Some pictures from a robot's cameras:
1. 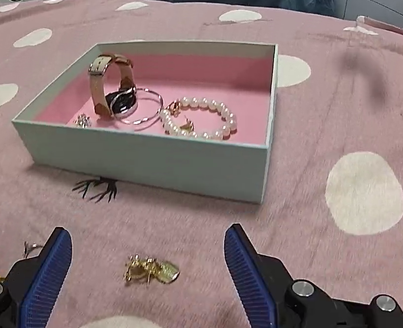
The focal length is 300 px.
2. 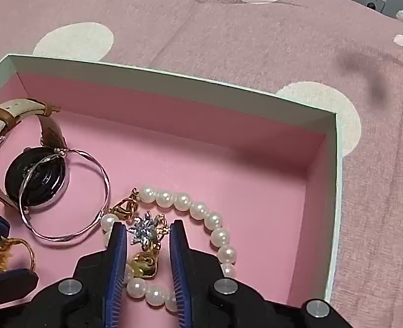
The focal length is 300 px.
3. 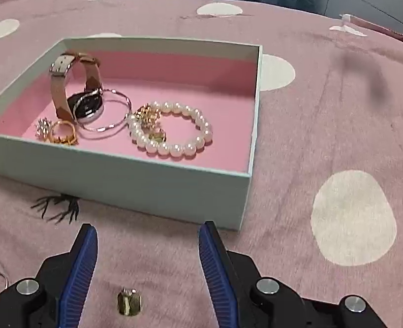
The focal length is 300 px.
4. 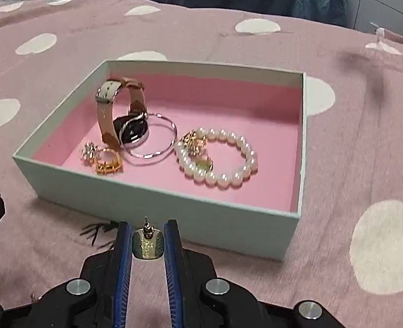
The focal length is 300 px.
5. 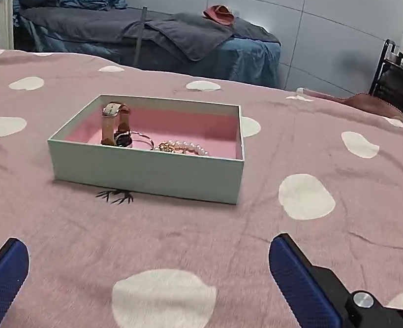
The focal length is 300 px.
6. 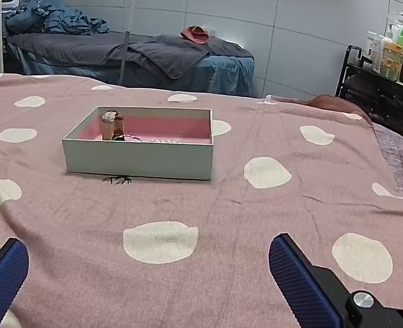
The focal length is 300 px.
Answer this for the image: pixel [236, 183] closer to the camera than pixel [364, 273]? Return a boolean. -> False
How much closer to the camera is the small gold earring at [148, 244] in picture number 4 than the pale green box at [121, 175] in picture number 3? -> 1.7 inches.
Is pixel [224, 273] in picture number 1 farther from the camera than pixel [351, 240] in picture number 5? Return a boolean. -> False
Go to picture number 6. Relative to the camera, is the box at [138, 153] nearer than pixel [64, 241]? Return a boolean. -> False
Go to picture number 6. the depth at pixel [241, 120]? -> Around 22.9 inches.
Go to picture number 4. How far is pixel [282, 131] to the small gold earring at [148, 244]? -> Around 7.2 inches.
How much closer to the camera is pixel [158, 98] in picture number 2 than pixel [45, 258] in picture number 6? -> 2.6 inches.
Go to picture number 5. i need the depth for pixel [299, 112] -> Around 20.0 inches.
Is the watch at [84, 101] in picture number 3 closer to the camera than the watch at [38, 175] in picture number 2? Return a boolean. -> False
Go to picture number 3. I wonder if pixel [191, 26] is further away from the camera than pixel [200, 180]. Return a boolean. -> True
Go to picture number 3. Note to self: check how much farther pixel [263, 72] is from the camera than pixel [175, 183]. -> Around 5.6 inches.
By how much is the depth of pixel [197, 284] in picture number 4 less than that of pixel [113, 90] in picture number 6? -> 24.2 inches.
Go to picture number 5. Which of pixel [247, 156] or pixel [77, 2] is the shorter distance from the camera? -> Pixel [247, 156].
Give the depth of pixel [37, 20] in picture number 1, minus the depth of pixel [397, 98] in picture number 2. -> 10.6 inches.
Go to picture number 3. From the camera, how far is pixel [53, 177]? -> Around 7.0 inches.
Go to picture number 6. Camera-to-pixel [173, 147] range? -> Around 14.4 inches.
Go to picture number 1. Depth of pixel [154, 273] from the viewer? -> Around 6.4 inches.
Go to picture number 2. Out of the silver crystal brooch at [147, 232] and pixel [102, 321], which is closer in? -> Pixel [102, 321].
